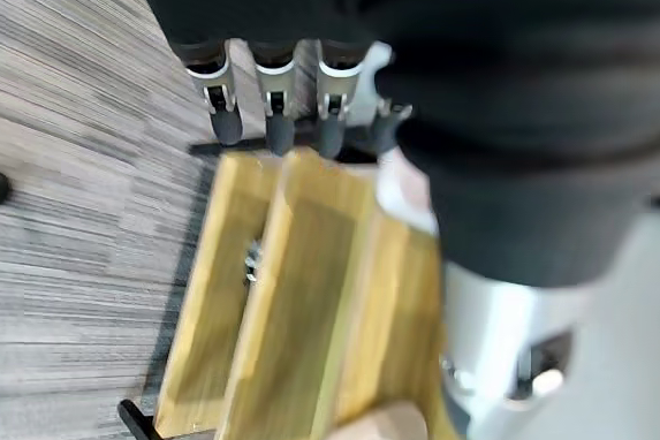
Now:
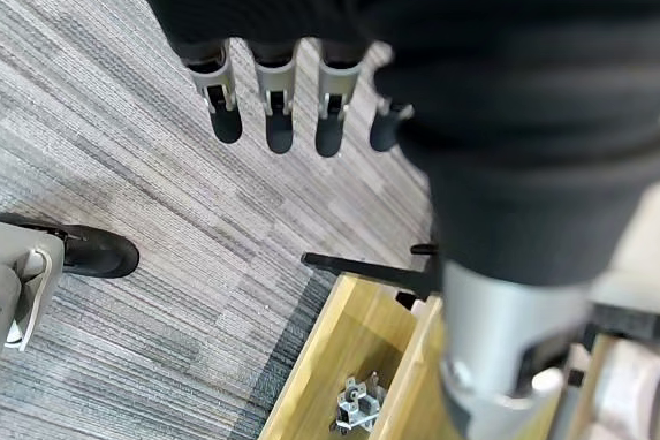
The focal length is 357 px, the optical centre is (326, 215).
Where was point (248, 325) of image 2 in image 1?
[152, 222]
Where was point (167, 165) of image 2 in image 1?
[3, 78]
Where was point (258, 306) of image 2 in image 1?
[157, 204]
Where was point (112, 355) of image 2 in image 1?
[23, 274]
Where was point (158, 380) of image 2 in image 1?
[80, 286]
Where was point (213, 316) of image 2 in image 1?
[114, 220]
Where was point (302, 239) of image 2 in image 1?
[181, 131]
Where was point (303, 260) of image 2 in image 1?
[190, 152]
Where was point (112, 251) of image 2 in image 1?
out of view
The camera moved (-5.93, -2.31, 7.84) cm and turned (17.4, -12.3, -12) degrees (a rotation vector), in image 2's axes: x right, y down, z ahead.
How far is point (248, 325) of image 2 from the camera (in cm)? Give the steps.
In image 1: (152, 222)
Lens distortion: small
Corrected for the turn = (152, 222) rotated by (-17.4, 12.3, 12) degrees = (226, 301)
Disparity in y = 301 − 325 = -24 px
Pixels from centre = 301 − 215 = 86 px
Depth = (focal length × move down − pixels from centre × move ahead) / disparity = (357 × (-2.31) − 86 × 7.84) / (-24) = (-824.67 − 674.24) / (-24) = -1498.91 / (-24) = 62.5 cm
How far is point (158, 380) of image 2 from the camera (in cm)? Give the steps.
In image 1: (80, 286)
Lens distortion: small
Corrected for the turn = (80, 286) rotated by (-17.4, 12.3, 12) degrees = (145, 347)
Disparity in y = 347 − 380 = -33 px
Pixels from centre = 347 − 215 = 132 px
Depth = (focal length × move down − pixels from centre × move ahead) / disparity = (357 × (-2.31) − 132 × 7.84) / (-33) = (-824.67 − 1034.88) / (-33) = -1859.55 / (-33) = 56.4 cm
